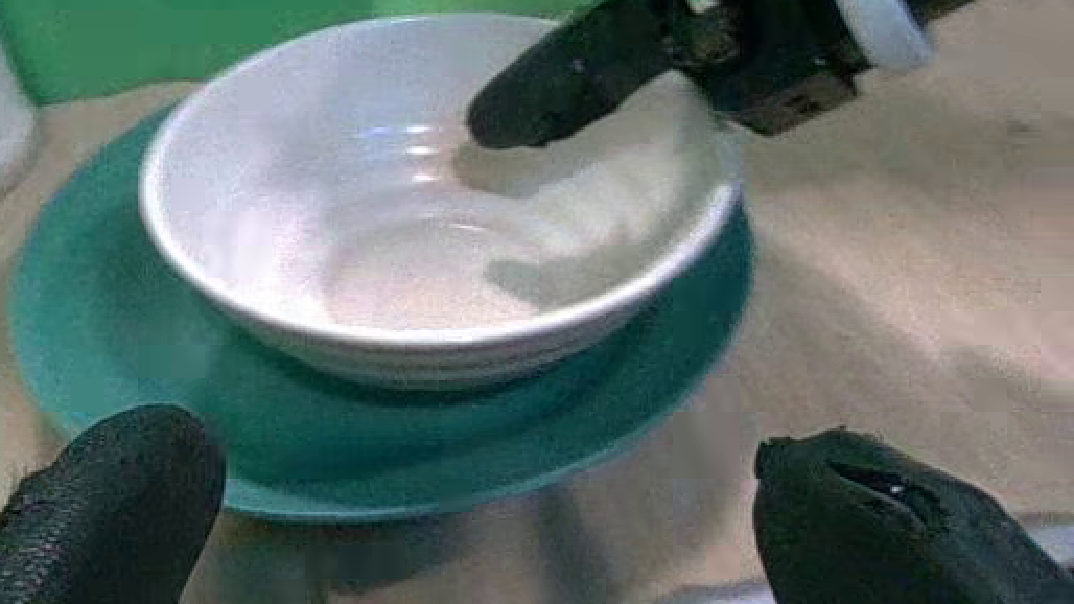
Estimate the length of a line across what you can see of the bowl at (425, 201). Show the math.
Actual size ≈ 14.5 cm
Endpoints: (141, 201), (736, 201)
Apparent size = 736 - 141 = 595 px
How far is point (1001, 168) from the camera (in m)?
0.30
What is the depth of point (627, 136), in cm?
24.3
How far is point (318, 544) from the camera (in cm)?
21.5
